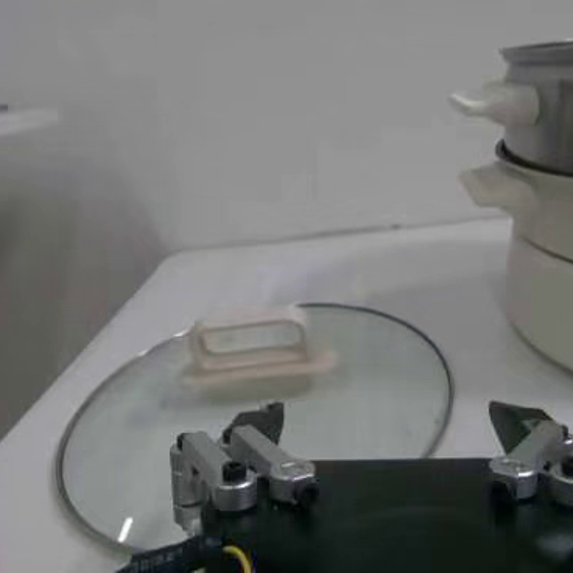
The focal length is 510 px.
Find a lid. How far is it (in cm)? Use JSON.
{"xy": [368, 396], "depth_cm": 37.2}
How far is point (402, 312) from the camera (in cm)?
49.1
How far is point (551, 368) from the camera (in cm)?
38.2
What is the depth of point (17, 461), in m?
0.350
